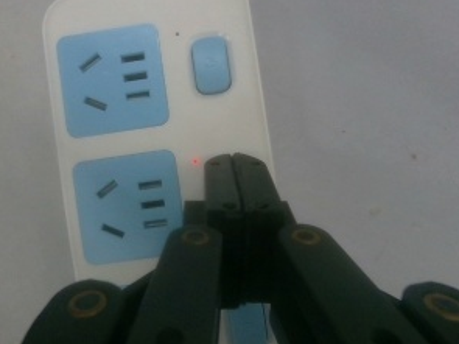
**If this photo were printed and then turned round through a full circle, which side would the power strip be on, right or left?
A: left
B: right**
A

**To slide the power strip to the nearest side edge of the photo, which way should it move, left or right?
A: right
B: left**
B

